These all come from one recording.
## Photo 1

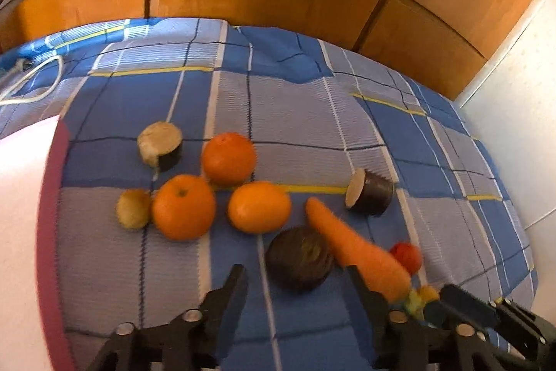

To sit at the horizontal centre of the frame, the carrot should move left.
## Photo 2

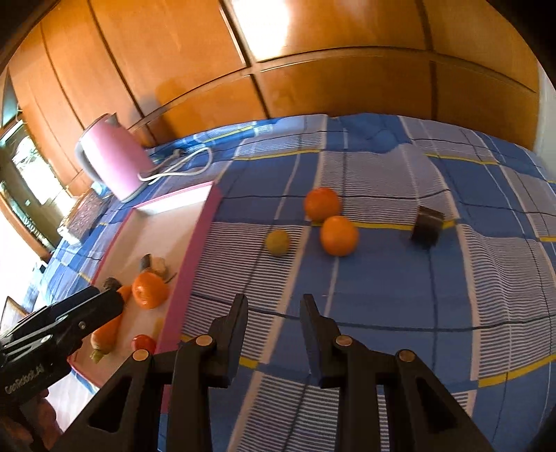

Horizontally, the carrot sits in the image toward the left.
